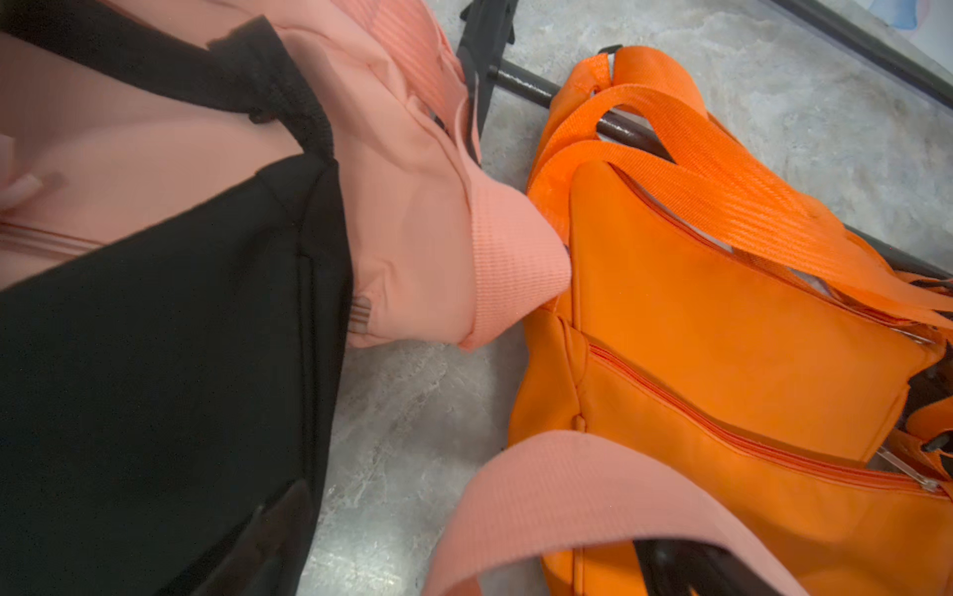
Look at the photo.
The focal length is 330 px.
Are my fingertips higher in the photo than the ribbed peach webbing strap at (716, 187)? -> No.
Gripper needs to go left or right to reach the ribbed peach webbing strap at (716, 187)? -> Right for the ribbed peach webbing strap at (716, 187).
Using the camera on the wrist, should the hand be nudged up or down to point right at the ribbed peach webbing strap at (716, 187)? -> Shift up, then it points at the ribbed peach webbing strap at (716, 187).
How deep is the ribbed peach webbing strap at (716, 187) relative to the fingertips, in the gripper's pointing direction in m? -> 0.123 m more.
